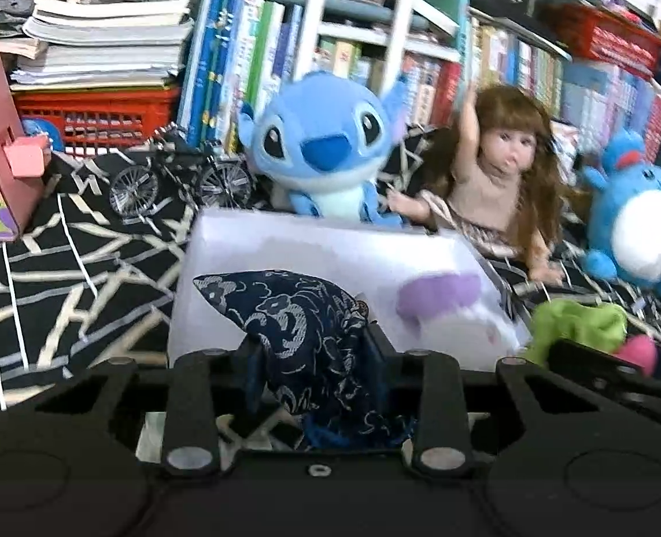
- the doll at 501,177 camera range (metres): 0.498
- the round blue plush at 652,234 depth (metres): 0.482
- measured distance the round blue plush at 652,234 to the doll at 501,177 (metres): 0.251
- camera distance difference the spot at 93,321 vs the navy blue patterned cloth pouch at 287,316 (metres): 0.153
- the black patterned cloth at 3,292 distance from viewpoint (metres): 0.284
